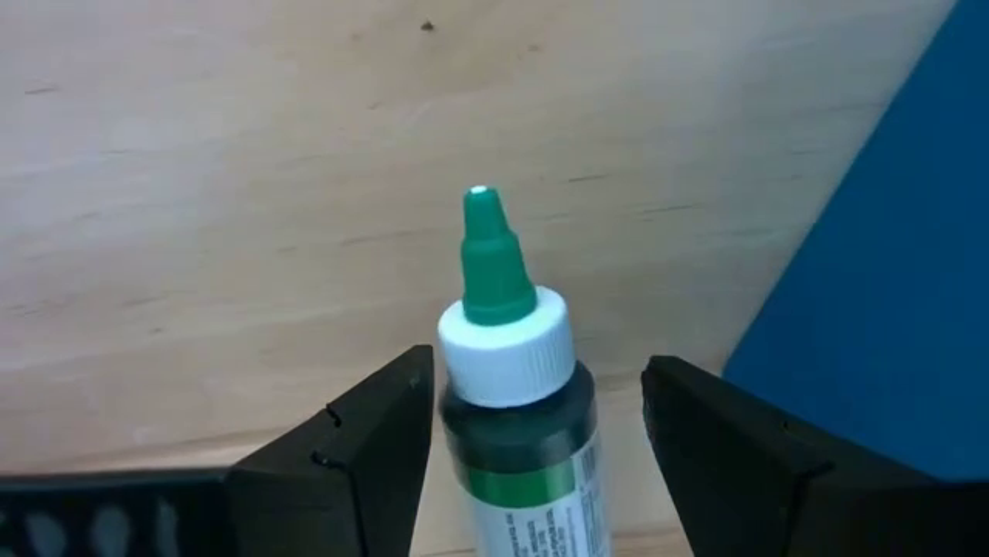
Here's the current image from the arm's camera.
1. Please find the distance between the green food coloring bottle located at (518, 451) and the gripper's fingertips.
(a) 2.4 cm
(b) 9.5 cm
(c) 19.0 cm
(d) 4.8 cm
a
